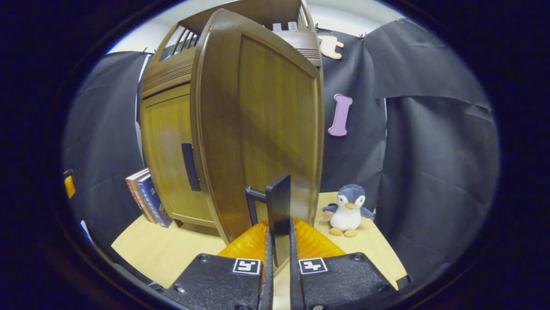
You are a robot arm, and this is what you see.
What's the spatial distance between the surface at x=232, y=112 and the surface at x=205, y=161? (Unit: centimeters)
5.5

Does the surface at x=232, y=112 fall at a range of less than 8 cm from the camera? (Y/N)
N.

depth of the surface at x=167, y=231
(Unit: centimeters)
45.3

